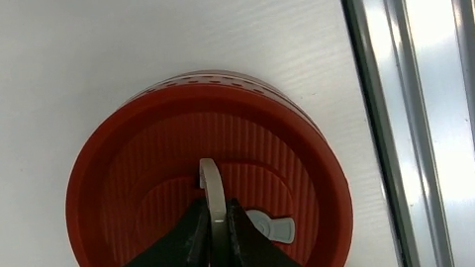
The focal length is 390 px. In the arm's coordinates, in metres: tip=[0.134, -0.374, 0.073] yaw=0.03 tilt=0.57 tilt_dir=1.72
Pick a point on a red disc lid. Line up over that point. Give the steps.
Red disc lid: pixel (133, 185)
Going straight down, the gripper lands at: (216, 208)
Offset right in the picture ~ -0.034 m
Offset up in the picture ~ 0.007 m
Picture right, in the arm's axes = (cos(yaw), sin(yaw)) = (cos(0.03), sin(0.03)) = (1.000, 0.030)
Picture up, in the arm's axes = (-sin(yaw), cos(yaw)) = (-0.030, 1.000)
Move = offset right * picture right + offset up * picture up = -0.034 * (1.000, 0.030) + 0.007 * (-0.030, 1.000) = (-0.034, 0.006) m
Target = tip + move = (0.134, -0.374) + (-0.034, 0.006) = (0.100, -0.368) m
Length of the move = sqrt((-0.034)**2 + 0.006**2) = 0.035 m
Lined up to begin with (within 0.02 m)? 0.035 >= 0.02, so no
